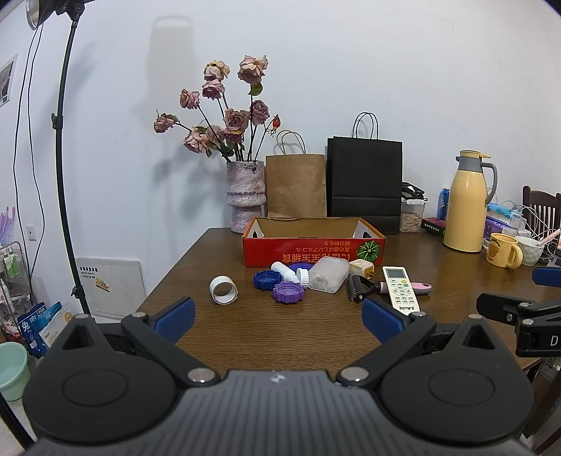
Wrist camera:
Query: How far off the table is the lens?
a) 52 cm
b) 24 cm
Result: b)
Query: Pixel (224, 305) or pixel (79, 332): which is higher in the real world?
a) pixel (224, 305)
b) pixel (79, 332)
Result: b)
